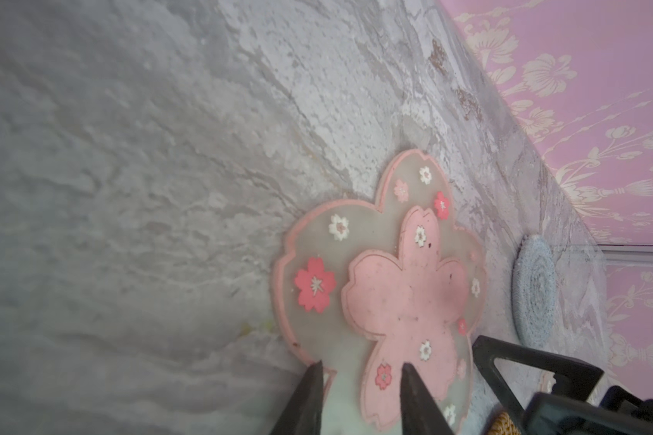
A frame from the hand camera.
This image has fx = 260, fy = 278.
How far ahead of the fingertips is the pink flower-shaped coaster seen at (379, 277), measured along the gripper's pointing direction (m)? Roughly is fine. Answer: 0.04 metres
